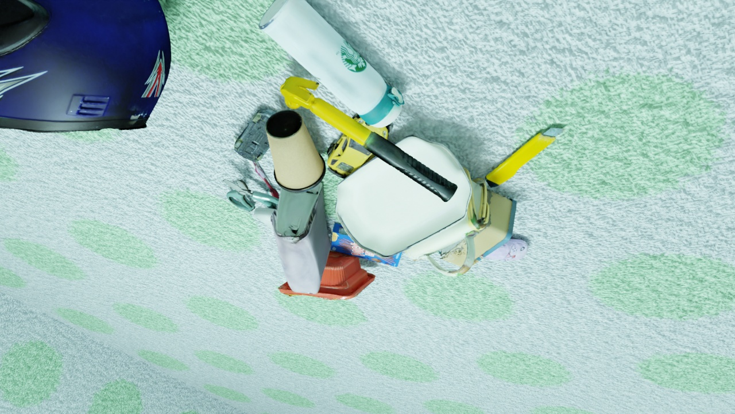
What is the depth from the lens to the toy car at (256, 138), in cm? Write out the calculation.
Edge pixels: (274, 111), (242, 157)
Real span across the line of sight ≈ 9.6 cm
Apparent span = √((274 - 242)² + (157 - 111)²) = 56 px
Focal length ≈ 530 px
Depth = focal length × real span / apparent span = 530 × 9.6 / 56 = 90.9 cm
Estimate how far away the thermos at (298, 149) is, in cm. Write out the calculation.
Edge pixels: (272, 115), (308, 187)
Real span across the line of sight ≈ 13.6 cm
Apparent span = √((308 - 272)² + (187 - 115)²) = 80 px
Depth = focal length × real span / apparent span = 530 × 13.6 / 80 = 90.1 cm
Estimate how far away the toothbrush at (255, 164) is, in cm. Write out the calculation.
Edge pixels: (238, 140), (277, 197)
Real span across the line of sight ≈ 13.5 cm
Apparent span = √((277 - 238)² + (197 - 140)²) = 69 px
Depth = focal length × real span / apparent span = 530 × 13.5 / 69 = 103.7 cm
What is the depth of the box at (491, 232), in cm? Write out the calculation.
Edge pixels: (508, 198), (459, 265)
Real span across the line of sight ≈ 15.1 cm
Apparent span = √((508 - 459)² + (265 - 198)²) = 83 px
Depth = focal length × real span / apparent span = 530 × 15.1 / 83 = 96.4 cm
